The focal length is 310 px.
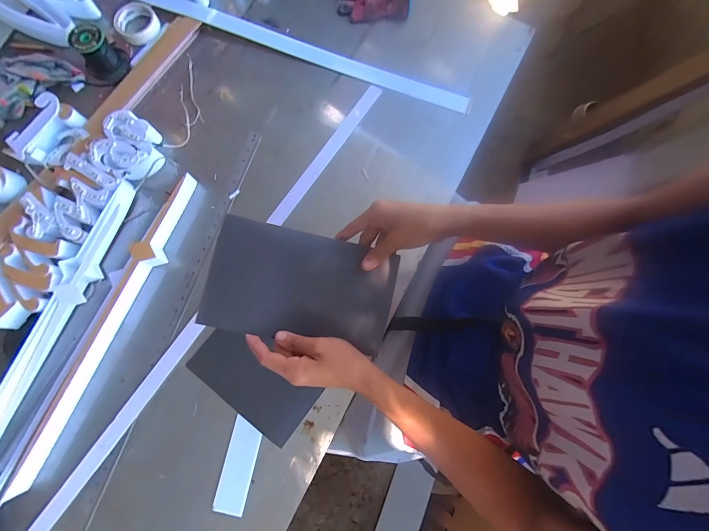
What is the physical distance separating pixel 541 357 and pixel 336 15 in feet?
2.90

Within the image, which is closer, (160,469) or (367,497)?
(160,469)

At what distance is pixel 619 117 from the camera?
1164mm

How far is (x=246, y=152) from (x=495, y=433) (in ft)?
2.25

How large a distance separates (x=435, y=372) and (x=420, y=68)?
853 millimetres

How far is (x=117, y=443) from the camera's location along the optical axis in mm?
538

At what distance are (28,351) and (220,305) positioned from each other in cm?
47.1

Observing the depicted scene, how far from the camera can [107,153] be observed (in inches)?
24.26

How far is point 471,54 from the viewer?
785 millimetres

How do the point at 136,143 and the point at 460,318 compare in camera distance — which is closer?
the point at 460,318

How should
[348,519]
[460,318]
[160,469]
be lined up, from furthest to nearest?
[348,519] > [160,469] > [460,318]

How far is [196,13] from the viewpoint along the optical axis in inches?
29.12

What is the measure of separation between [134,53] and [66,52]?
0.444 ft

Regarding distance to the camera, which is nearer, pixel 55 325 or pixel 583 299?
pixel 583 299

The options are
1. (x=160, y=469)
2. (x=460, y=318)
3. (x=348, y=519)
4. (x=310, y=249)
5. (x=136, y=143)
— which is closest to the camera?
(x=310, y=249)

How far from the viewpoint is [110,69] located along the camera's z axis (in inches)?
28.38

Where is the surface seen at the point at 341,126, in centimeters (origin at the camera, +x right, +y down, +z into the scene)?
(-3.0, -31.2, 69.6)

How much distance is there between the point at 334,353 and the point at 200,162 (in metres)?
0.52

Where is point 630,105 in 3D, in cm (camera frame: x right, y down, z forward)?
(97.9, -56.8, 109.8)

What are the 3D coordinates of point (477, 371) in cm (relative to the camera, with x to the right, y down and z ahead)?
(17.8, 15.3, 44.6)

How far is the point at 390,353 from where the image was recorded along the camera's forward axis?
0.53 m

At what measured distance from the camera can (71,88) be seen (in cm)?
71.3

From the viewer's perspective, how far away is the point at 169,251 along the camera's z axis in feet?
2.01
